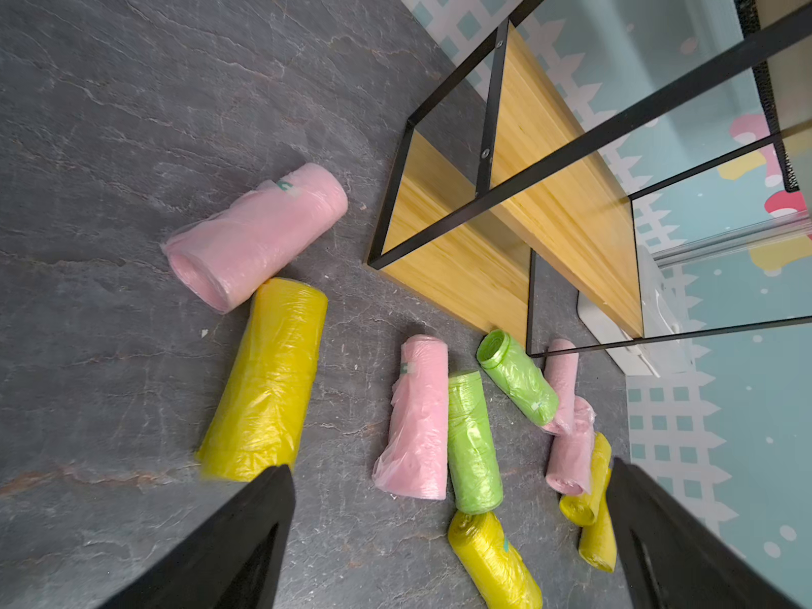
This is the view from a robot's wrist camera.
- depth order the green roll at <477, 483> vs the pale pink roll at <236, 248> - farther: The green roll
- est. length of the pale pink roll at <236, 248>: 5.4 in
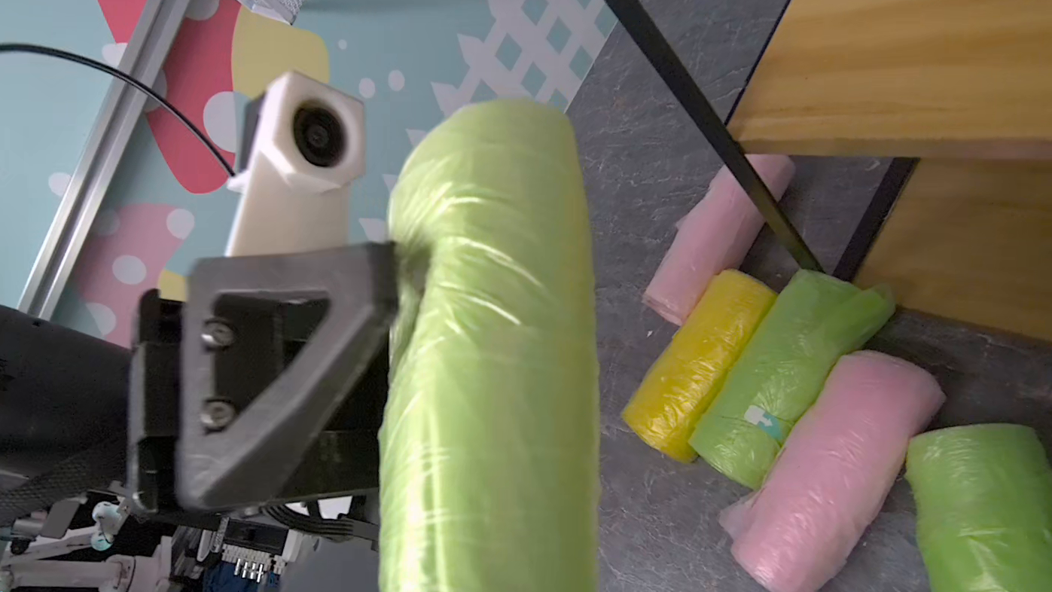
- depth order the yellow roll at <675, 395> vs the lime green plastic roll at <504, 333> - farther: The yellow roll
